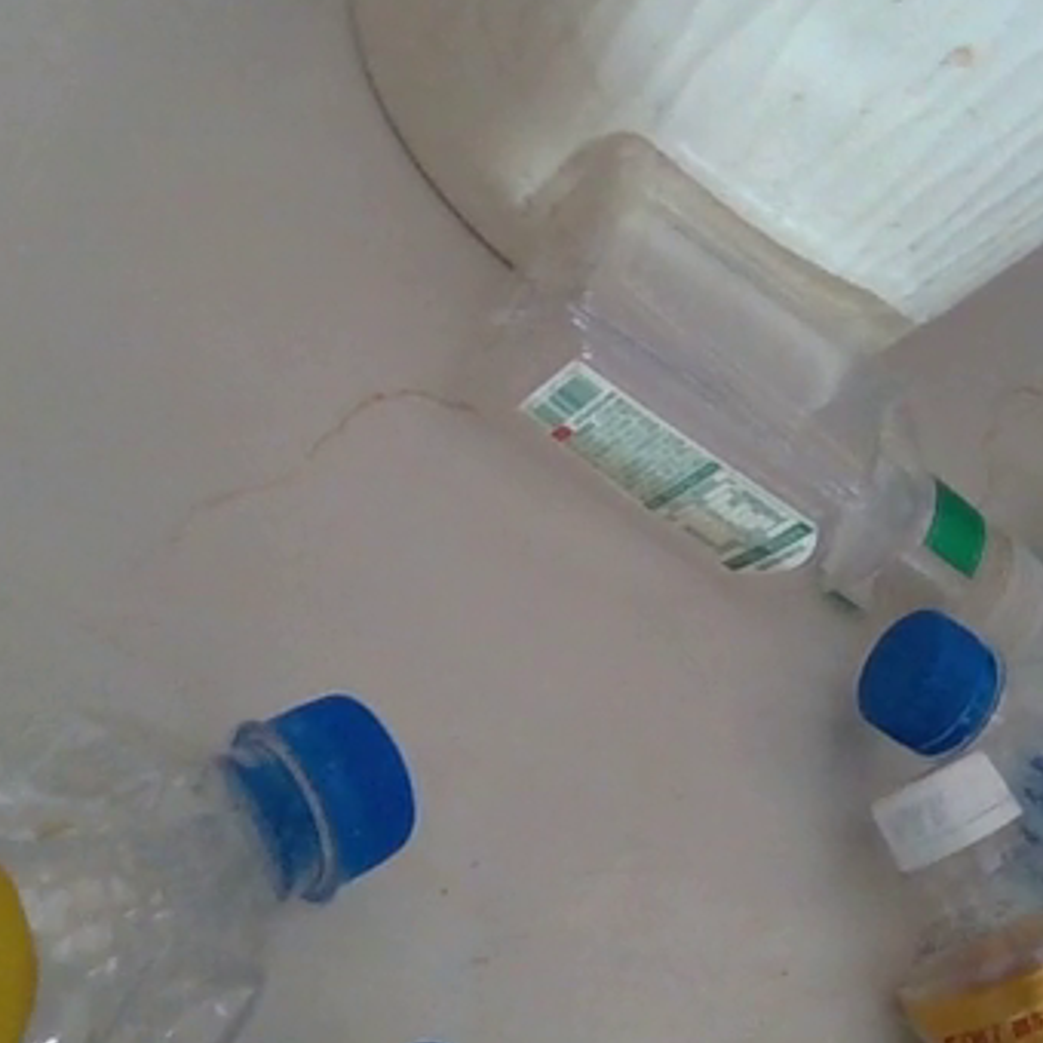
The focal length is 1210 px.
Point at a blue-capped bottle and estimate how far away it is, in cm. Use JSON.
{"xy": [154, 857], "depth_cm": 16.3}
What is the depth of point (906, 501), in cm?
30.1
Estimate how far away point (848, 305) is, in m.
0.323
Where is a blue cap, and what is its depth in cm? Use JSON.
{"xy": [931, 679], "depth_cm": 28.3}
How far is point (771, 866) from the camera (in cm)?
27.9
